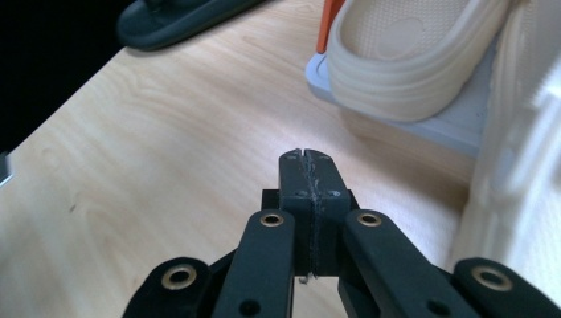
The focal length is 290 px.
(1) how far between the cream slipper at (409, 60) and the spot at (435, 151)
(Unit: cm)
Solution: 6.8
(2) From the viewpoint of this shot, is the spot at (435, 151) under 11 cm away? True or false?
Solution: false
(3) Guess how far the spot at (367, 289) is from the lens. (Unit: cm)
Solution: 6.5
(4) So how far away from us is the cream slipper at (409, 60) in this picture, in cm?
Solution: 14.5
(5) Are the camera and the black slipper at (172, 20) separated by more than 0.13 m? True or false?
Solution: true
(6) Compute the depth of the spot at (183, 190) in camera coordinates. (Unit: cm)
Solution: 23.0
